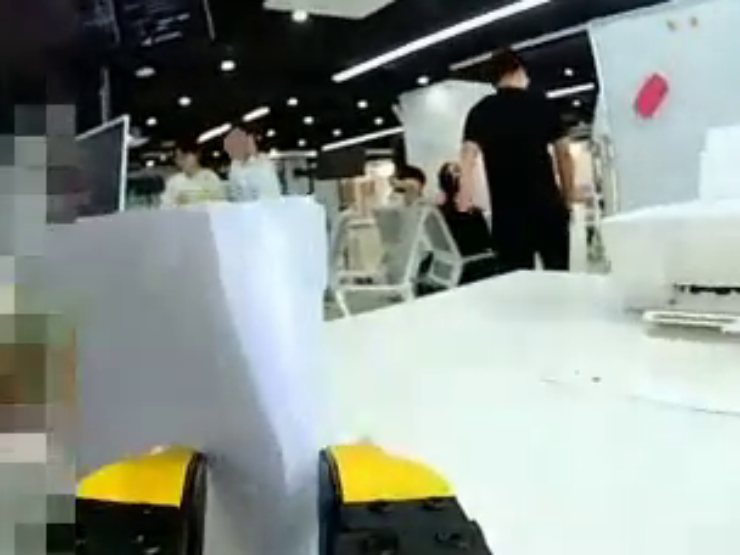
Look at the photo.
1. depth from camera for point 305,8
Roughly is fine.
336 centimetres
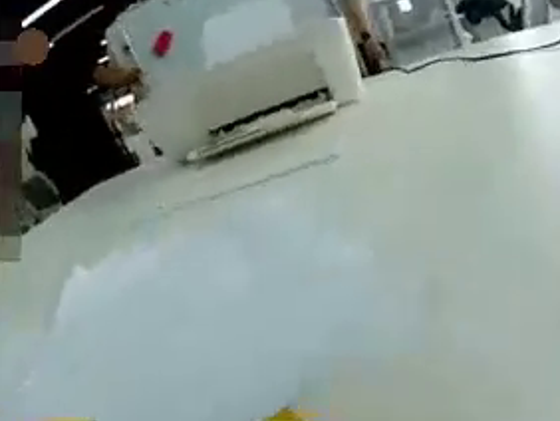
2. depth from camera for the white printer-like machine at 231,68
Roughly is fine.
70 centimetres
